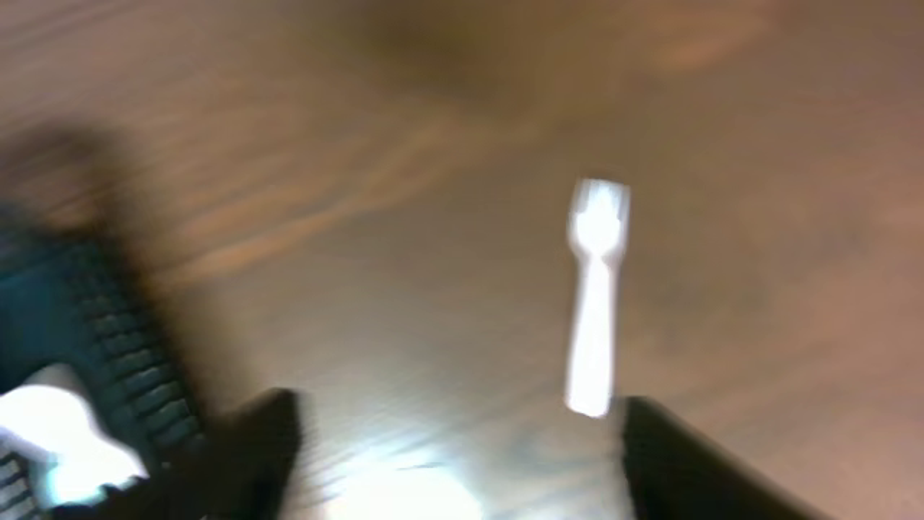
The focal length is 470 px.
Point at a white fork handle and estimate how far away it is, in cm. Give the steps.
Pixel: (588, 390)
Endpoints: (586, 414), (603, 261)
Size in the image = sqrt((603 - 586)^2 + (414 - 261)^2) = 154 px
Actual size ≈ 10.8 cm
Depth = focal length * actual size / size in the image = 470 * 10.8 / 154 = 33.0 cm
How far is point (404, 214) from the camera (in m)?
0.322
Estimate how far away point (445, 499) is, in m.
0.322
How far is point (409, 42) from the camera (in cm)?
32.2
